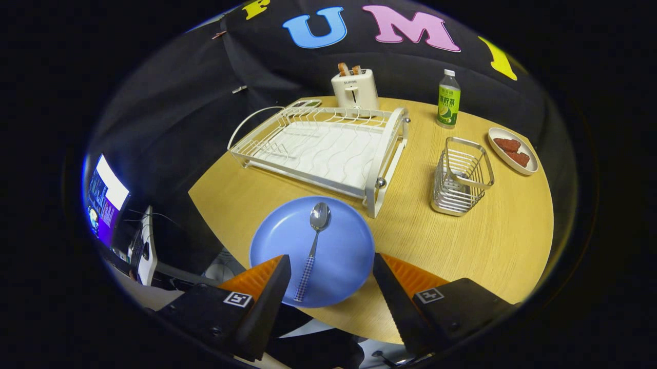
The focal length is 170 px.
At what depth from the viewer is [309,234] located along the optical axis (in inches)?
10.39

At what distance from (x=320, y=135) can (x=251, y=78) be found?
857mm

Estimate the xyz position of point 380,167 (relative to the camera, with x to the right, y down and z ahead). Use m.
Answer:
(0.056, -0.033, 0.195)

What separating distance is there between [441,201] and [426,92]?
58.6 centimetres

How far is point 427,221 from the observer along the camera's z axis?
0.767 feet

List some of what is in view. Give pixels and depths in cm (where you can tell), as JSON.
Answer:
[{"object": "lit screen", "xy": [105, 202]}, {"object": "blue plate", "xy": [339, 251], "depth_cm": 23.3}, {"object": "white toaster", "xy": [355, 88], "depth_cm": 36.6}, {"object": "small white dish", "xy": [512, 150]}, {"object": "green-labelled bottle", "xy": [448, 100], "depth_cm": 29.2}, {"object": "wooden table", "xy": [462, 246], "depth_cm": 18.8}]

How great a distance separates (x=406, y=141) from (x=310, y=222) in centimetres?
29.9

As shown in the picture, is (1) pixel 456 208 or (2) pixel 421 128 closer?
(1) pixel 456 208

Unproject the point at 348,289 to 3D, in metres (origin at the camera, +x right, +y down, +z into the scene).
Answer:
(0.020, 0.151, 0.189)

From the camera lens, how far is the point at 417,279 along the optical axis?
0.089m

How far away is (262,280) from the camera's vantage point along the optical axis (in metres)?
0.096

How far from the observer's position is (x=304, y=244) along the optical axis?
0.254 meters

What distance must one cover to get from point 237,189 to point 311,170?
0.215m

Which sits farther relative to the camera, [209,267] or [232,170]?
[209,267]

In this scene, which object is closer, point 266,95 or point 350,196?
point 350,196

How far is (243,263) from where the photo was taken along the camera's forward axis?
25.4 cm

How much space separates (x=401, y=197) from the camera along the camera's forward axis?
10.82 inches

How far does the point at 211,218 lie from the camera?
350 millimetres
